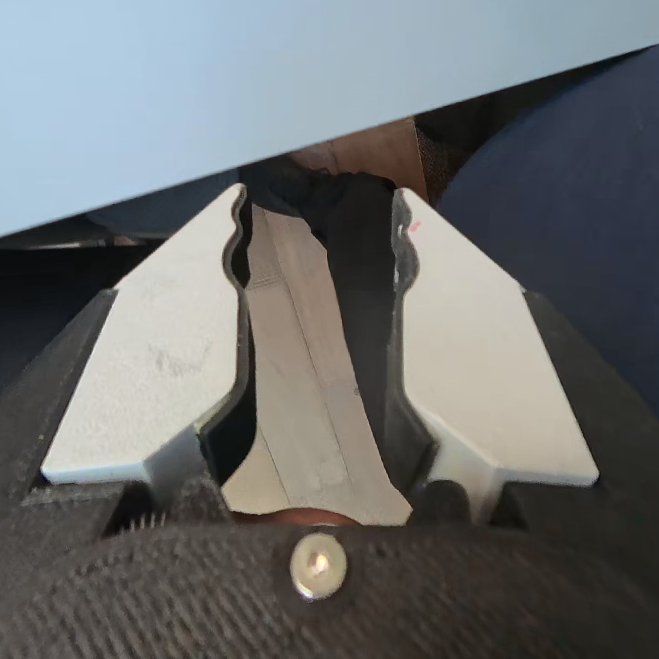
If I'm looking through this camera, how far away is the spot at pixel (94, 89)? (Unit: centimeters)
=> 13.2
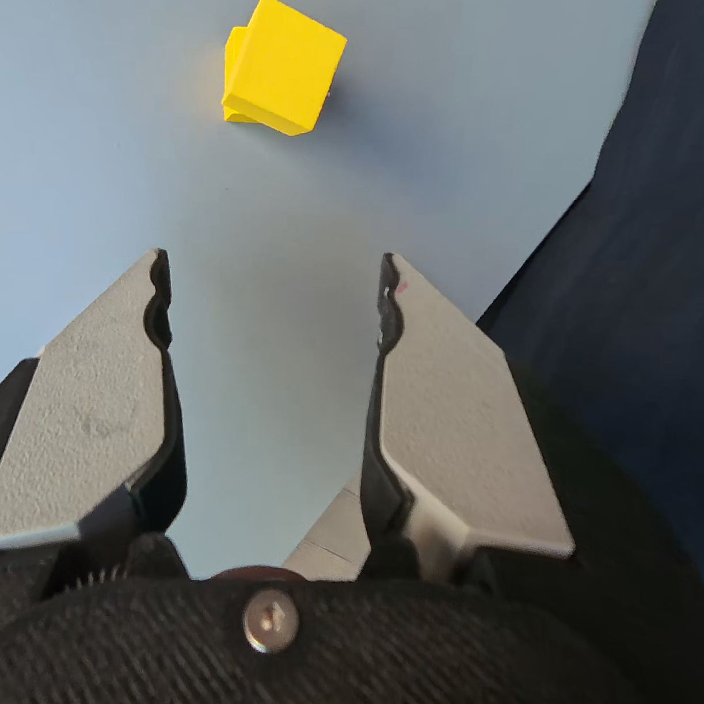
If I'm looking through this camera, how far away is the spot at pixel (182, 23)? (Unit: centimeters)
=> 13.8
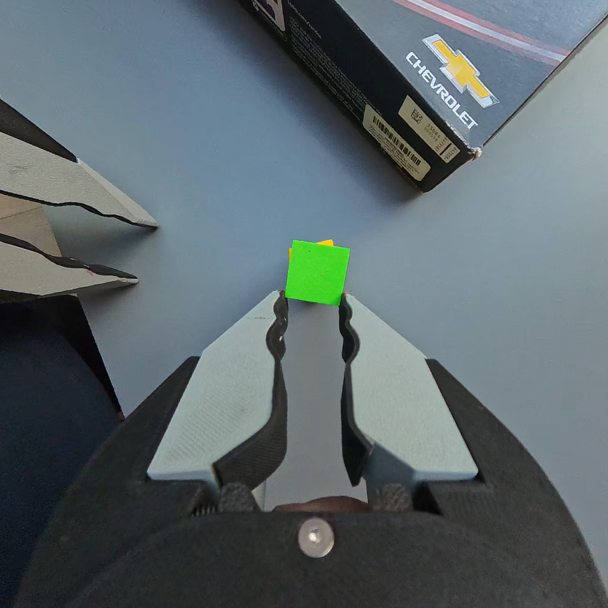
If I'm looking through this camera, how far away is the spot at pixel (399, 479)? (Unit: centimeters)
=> 6.1
